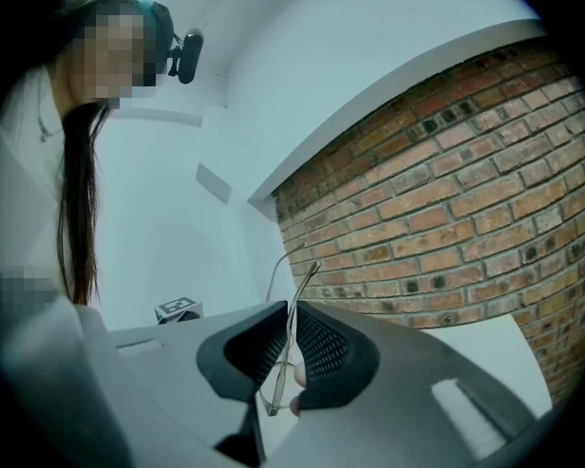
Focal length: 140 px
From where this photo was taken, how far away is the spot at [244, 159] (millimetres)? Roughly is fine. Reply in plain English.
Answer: Its depth is about 660 millimeters.
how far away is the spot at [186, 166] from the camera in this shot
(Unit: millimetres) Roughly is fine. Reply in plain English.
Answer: 593 millimeters or so.
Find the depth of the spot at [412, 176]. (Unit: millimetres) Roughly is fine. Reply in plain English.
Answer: Roughly 310 millimeters.
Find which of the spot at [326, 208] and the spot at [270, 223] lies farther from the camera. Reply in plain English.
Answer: The spot at [270, 223] is more distant.
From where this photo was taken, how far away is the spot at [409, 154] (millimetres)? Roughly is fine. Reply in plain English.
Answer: The camera is 305 millimeters from the spot at [409, 154].
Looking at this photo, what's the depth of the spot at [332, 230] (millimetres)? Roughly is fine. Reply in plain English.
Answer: The spot at [332, 230] sits about 522 millimeters away.
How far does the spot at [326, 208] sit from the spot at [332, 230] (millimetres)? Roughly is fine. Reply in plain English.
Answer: That's roughly 89 millimeters.
